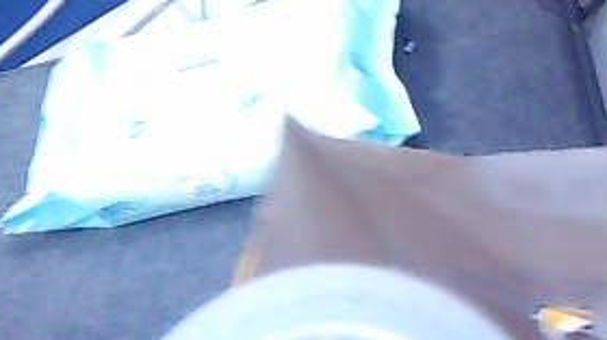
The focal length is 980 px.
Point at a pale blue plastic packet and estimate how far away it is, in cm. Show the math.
Pixel: (157, 124)
Edge pixels: (33, 155), (390, 63)
Size in pixels = sqrt((390 - 33)^2 + (155 - 63)^2) = 369 px
Physical size ≈ 21.0 cm
Distance from the camera = focal length * physical size / size in pixels = 980 * 21.0 / 369 = 55.8 cm
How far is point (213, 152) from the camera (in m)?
0.525
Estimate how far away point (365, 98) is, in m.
0.530
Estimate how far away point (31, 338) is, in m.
0.522
